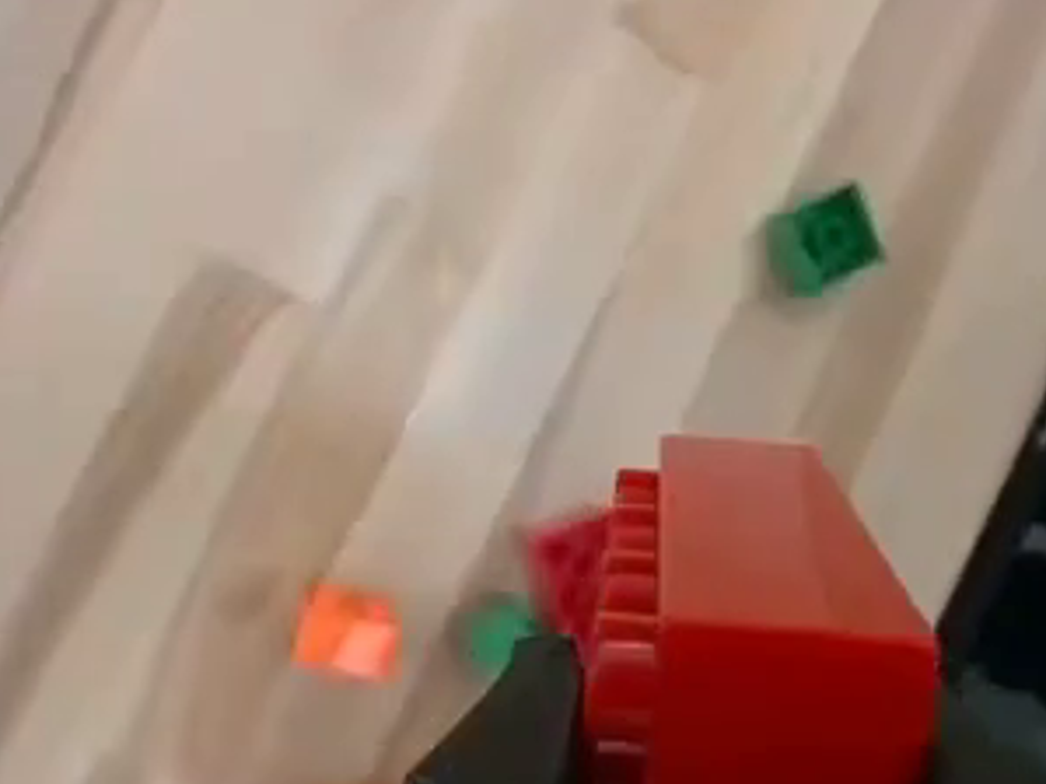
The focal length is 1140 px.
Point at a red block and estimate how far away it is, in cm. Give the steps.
Location: (757, 656)
Endpoints: (589, 717), (924, 748)
Size in the image = √((924 - 589)² + (748 - 717)²) = 336 px
Actual size ≈ 2.4 cm
Distance from the camera = focal length × actual size / size in the image = 1140 × 2.4 / 336 = 8.1 cm
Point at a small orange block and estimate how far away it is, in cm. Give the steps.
Location: (344, 635)
Endpoints: (303, 621), (398, 645)
Size in the image = √((398 - 303)² + (645 - 621)²) = 98 px
Actual size ≈ 3.2 cm
Distance from the camera = focal length × actual size / size in the image = 1140 × 3.2 / 98 = 37.2 cm
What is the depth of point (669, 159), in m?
0.419
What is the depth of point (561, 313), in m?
0.412
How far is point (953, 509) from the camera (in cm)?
46.7
